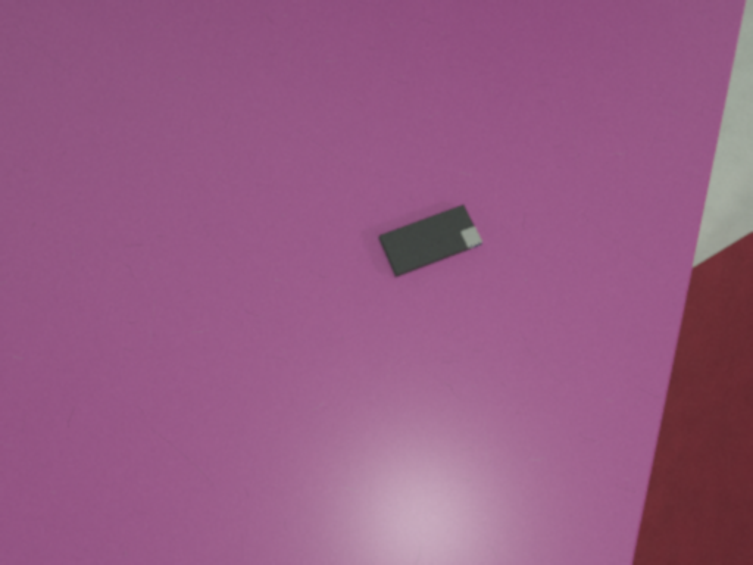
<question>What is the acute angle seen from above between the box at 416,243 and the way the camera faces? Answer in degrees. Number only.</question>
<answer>65</answer>
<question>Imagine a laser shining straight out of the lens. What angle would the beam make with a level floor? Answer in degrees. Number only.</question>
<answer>72</answer>
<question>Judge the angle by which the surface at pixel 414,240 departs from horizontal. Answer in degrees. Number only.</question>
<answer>0</answer>
